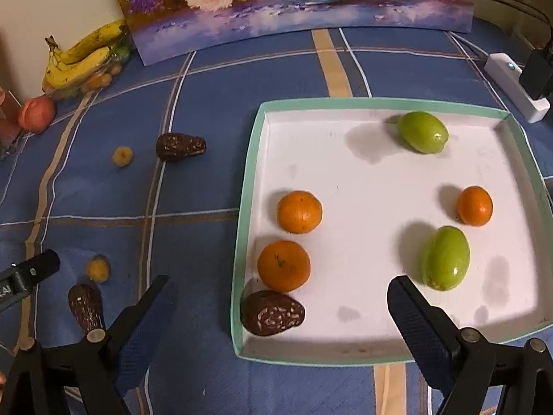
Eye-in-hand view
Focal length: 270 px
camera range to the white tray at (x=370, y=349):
17.8 centimeters
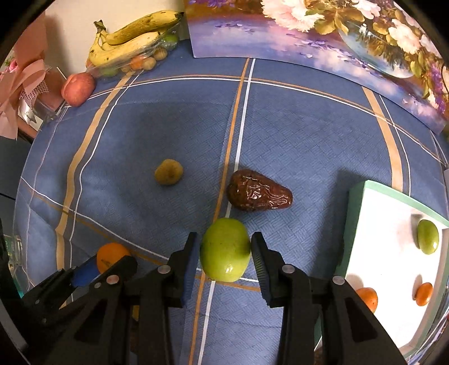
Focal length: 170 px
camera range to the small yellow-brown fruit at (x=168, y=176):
15.1 centimeters
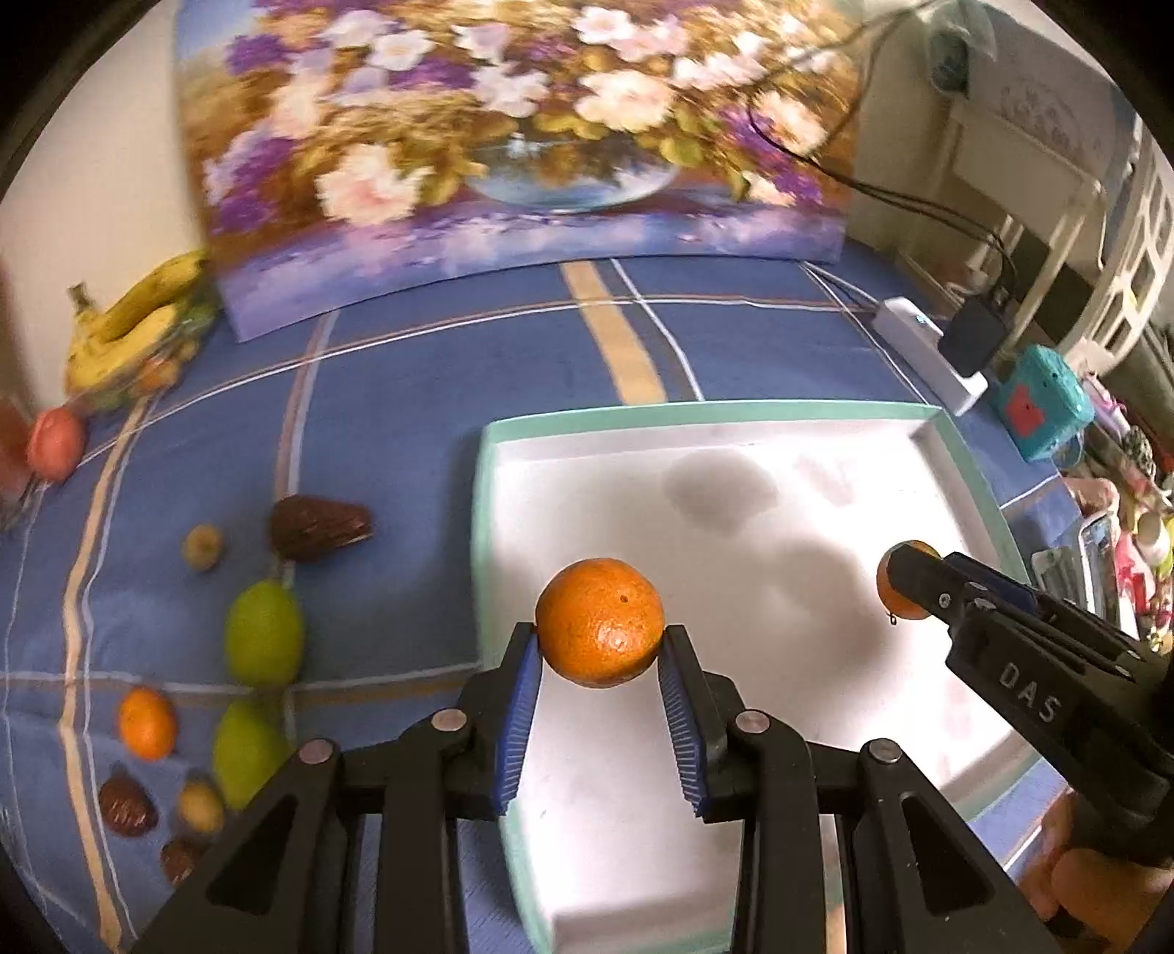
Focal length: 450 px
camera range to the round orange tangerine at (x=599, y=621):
10.5 centimeters
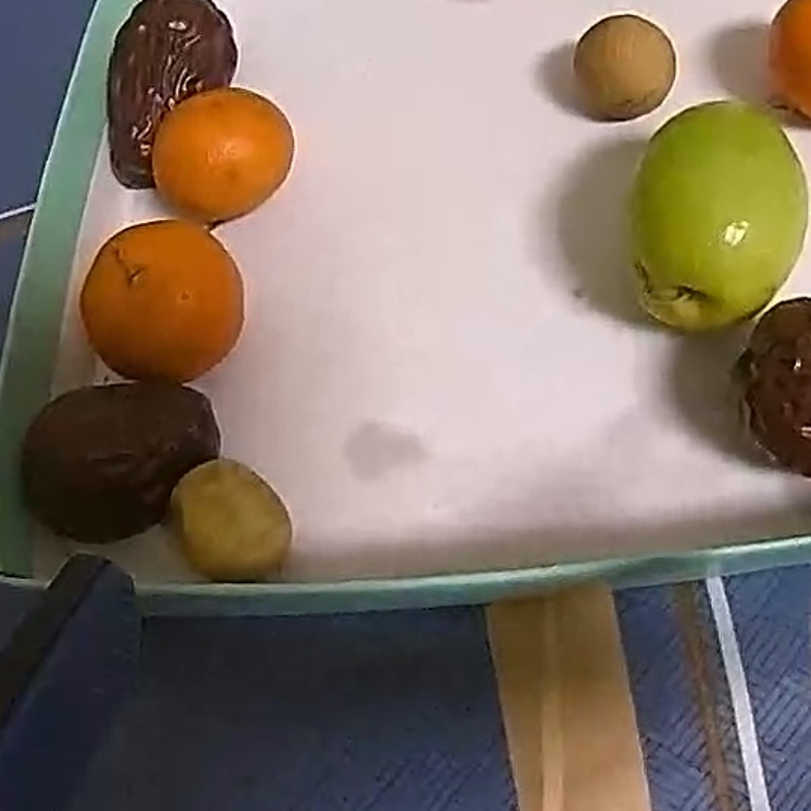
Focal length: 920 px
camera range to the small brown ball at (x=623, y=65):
21.5 centimeters
